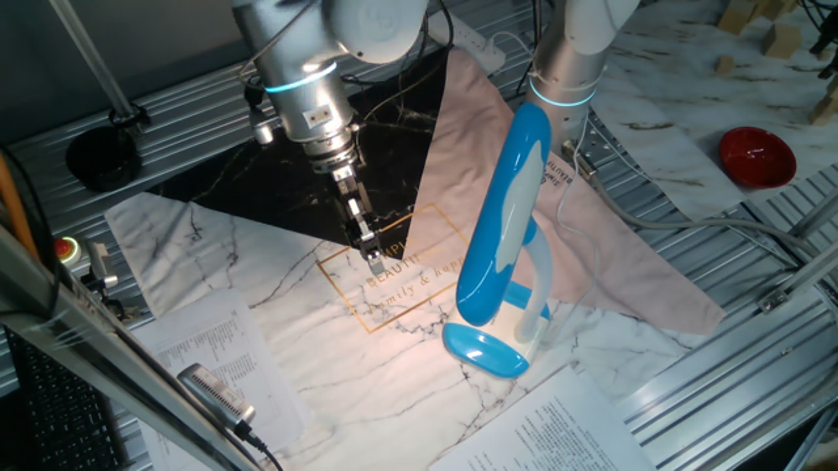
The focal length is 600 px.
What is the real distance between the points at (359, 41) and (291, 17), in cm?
12.5
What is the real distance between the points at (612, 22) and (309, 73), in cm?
49.5
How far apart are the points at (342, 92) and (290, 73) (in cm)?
7.8
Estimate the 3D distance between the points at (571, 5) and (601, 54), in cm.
13.4
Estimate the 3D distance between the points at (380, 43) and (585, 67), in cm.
50.0
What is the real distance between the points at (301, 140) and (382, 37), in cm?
21.0
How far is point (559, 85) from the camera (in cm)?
106.9
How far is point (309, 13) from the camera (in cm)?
71.9
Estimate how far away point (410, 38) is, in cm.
66.4
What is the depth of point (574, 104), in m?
1.10
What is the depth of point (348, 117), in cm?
81.5
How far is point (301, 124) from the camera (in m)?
0.79
